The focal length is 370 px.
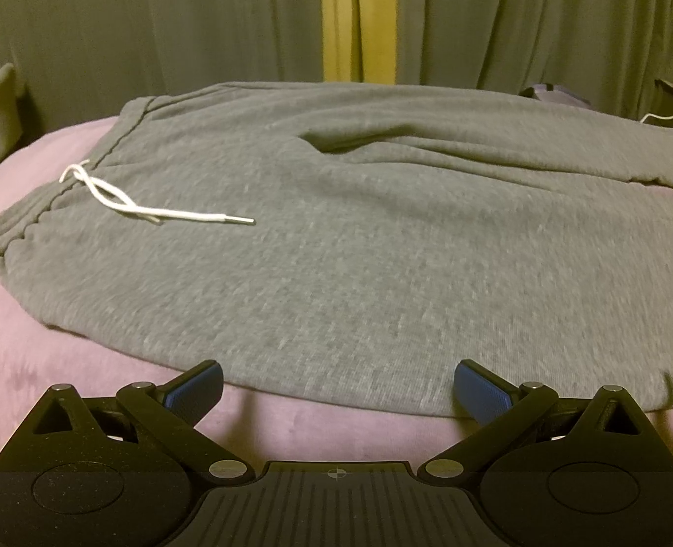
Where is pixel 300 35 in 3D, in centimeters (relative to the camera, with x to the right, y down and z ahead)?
(-11.5, -82.1, 108.8)

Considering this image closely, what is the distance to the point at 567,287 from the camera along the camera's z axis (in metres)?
0.21

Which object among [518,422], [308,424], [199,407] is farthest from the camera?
[308,424]

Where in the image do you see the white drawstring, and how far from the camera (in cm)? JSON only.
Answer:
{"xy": [138, 205], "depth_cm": 25.8}

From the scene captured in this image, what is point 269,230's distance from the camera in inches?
9.51

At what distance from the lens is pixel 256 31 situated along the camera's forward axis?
107.9cm

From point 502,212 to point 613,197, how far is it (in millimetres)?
151

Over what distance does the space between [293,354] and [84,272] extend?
168 millimetres

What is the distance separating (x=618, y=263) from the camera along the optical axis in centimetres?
22.3

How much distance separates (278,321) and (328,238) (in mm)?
70

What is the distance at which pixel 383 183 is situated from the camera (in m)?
0.26

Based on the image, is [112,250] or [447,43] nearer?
[112,250]

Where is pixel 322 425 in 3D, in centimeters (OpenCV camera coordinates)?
(-0.6, 6.9, 16.0)

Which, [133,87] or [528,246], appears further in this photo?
[133,87]

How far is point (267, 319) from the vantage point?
195 millimetres

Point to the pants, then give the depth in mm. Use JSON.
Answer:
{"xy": [359, 254], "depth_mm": 231}

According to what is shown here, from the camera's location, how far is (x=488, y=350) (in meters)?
0.19

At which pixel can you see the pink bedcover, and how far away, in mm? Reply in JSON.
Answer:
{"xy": [15, 342], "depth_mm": 185}

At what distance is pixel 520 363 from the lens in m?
0.18

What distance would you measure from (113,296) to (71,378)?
6.0 centimetres
